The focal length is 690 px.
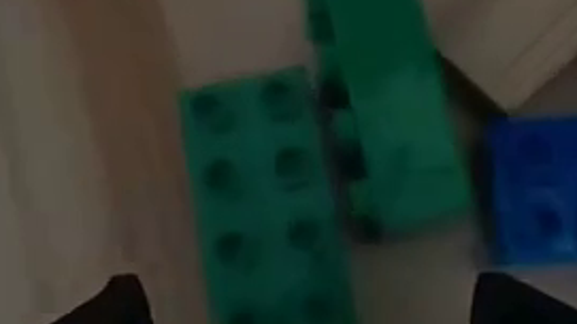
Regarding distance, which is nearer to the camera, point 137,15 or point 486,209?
point 486,209

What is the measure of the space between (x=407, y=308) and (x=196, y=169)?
5.9 centimetres

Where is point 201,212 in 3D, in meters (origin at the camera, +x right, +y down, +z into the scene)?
(-0.019, 0.011, 0.150)

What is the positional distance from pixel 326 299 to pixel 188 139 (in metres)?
0.046

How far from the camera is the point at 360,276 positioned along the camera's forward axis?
164mm

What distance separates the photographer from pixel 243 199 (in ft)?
0.491

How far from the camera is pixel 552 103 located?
6.55 inches

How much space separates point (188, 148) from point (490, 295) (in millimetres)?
75

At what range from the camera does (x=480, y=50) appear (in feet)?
0.520

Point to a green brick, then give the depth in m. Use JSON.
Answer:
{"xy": [262, 214], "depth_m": 0.149}

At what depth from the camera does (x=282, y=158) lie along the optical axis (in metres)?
0.151

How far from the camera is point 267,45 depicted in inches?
7.04

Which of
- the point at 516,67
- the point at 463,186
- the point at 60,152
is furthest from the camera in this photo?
the point at 60,152

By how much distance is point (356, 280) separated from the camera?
164 millimetres

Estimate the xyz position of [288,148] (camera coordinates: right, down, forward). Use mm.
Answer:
(0, -3, 150)

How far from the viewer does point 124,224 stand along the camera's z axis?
172 millimetres

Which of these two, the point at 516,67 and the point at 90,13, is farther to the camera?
the point at 90,13

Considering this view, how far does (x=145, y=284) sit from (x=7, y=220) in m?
0.041
